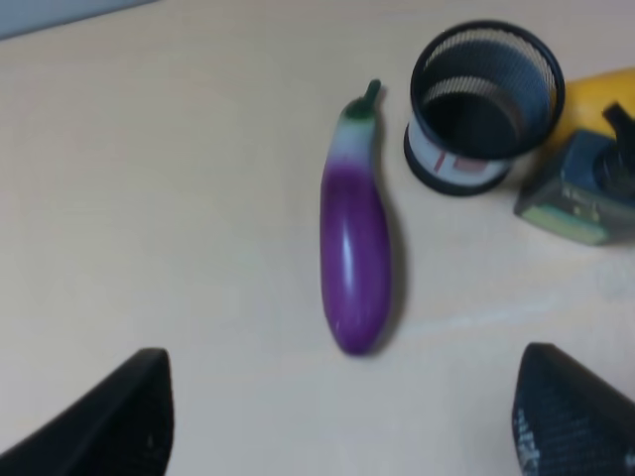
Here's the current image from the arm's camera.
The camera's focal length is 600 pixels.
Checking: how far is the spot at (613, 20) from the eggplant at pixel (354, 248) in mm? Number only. 296
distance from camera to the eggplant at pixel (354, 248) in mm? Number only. 395
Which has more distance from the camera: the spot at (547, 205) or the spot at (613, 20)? spot at (613, 20)
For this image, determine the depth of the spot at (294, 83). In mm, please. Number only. 486
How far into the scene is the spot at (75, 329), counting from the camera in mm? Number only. 417
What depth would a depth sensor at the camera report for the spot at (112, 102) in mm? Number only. 489
